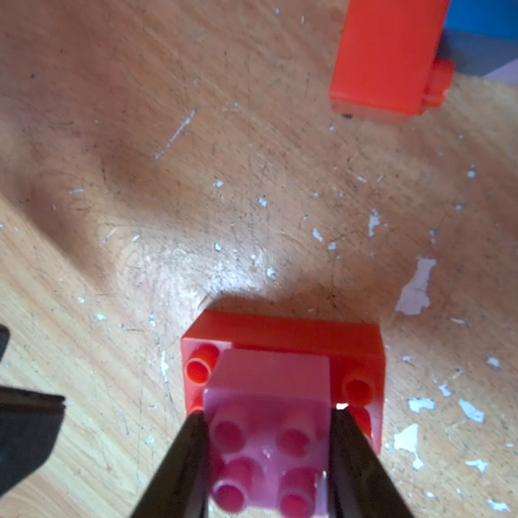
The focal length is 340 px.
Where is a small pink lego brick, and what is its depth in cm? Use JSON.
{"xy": [267, 391], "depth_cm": 8.3}
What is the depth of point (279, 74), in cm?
10.9
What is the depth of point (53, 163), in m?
0.132
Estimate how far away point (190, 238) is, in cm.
12.7
